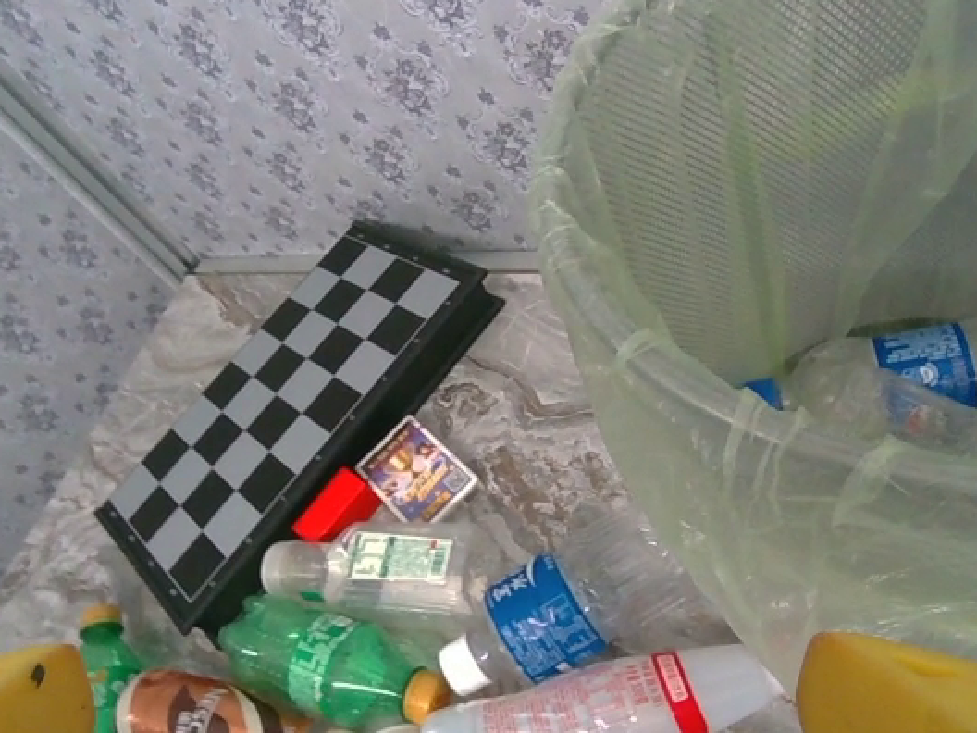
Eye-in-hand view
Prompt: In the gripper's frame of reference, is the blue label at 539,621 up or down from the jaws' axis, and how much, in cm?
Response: Down by 20.2 cm.

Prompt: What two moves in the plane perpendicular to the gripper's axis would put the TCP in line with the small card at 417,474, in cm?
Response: Left by 1.4 cm and down by 20.3 cm.

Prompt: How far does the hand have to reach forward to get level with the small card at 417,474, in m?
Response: About 0.387 m.

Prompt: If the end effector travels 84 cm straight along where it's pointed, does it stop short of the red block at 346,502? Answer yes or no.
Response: No.

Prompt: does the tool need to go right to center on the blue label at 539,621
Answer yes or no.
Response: Yes.

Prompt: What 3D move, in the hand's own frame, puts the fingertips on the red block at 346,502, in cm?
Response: Left by 6.6 cm, down by 22.1 cm and forward by 37.8 cm.

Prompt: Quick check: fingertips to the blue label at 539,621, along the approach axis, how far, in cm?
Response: About 23.2 cm.

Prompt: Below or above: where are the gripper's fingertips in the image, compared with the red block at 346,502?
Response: Below.

